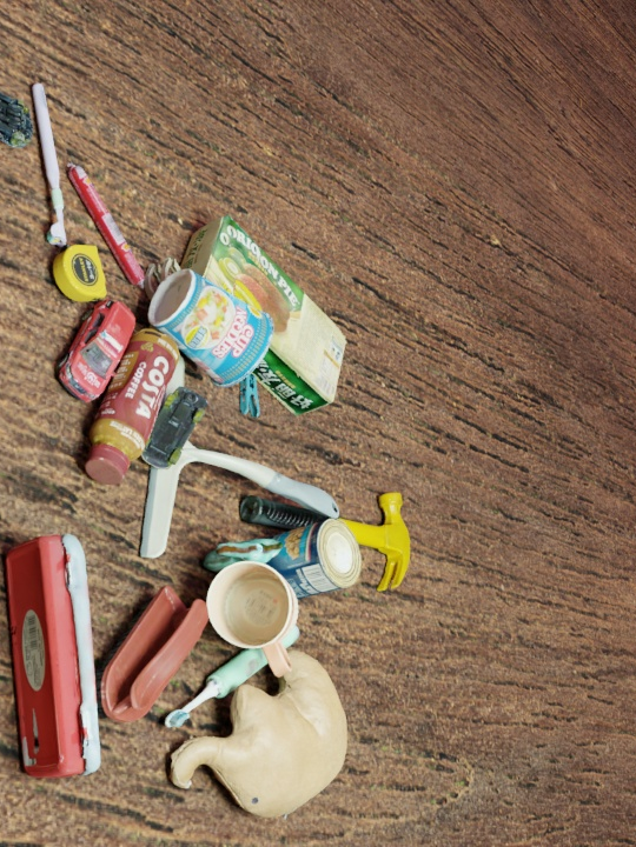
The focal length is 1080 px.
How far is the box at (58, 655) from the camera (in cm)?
92.1
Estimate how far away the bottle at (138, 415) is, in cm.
108.7
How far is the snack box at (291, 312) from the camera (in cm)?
128.8
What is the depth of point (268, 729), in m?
1.04
